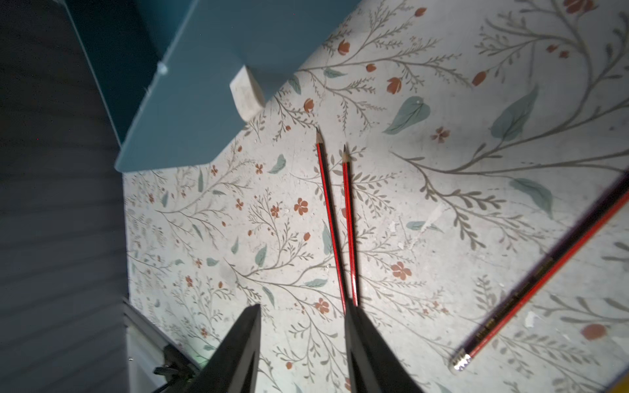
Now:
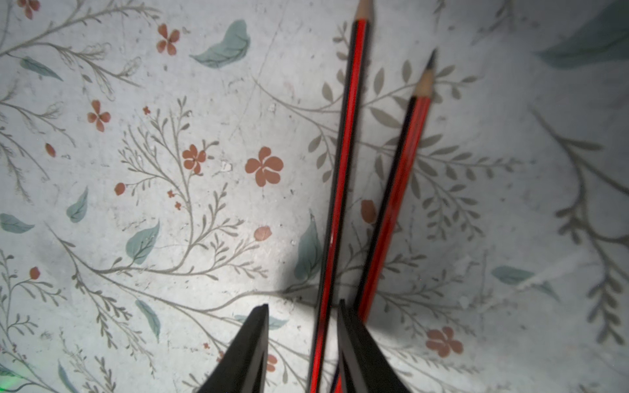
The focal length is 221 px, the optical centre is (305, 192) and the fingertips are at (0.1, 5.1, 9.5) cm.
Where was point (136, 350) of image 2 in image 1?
[265, 316]
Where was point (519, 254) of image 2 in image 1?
[414, 213]
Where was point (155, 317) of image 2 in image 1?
[271, 294]
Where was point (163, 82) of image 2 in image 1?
[259, 184]
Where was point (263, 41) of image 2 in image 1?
[290, 158]
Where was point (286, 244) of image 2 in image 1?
[317, 238]
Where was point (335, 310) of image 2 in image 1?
[346, 267]
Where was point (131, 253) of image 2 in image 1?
[257, 262]
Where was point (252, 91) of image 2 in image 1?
[290, 177]
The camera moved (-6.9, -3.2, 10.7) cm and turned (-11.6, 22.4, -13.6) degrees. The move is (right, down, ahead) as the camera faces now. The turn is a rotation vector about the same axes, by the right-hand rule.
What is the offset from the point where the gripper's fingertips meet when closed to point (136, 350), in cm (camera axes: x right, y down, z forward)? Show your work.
Match in image 1: (265, 316)
Lens distortion: small
Without the rotation = (265, 316) rotated by (11.6, -22.4, 13.6) degrees = (145, 255)
Shift in y = 255 - 350 = -95 px
Pixels from centre = 255 - 192 = 63 px
Depth = (focal length * move down - pixels from centre * move ahead) / shift = (221 * (-3.2) - 63 * 10.7) / (-95) = (-707.2 - 674.1) / (-95) = -1381.3 / (-95) = 14.5 cm
Right of the camera ~ -11.1 cm
Down from the camera ~ 9.7 cm
From the fingertips = (right, down, depth) - fingertips = (-11.1, 9.7, 14.5) - (0.1, 5.1, 9.5) = (-11.2, 4.6, 5.0) cm
Between the fingers? no
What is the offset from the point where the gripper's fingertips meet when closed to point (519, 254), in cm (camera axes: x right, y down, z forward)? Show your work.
Match in image 1: (414, 213)
Lens distortion: small
Without the rotation = (414, 213) rotated by (11.6, -22.4, 13.6) degrees = (318, 181)
Shift in x = 318 - 519 = -201 px
Pixels from centre = 318 - 305 = 13 px
Depth = (focal length * move right - pixels from centre * move ahead) / shift = (221 * (-6.9) - 13 * 10.7) / (-201) = (-1524.9 - 139.1) / (-201) = -1664 / (-201) = 8.3 cm
Right of the camera ~ 8.1 cm
Down from the camera ~ 2.2 cm
From the fingertips = (right, down, depth) - fingertips = (8.1, 2.2, 8.3) - (0.1, 5.1, 9.5) = (8.0, -2.9, -1.2) cm
Between the fingers? no
